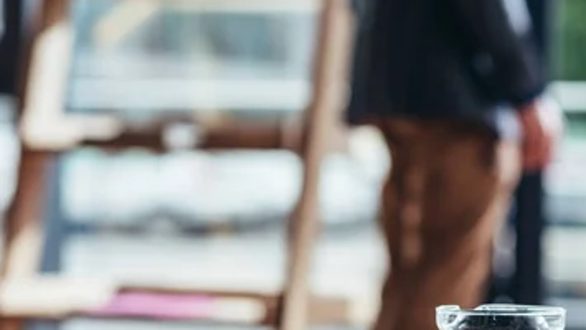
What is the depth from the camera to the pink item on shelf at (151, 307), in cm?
389.4
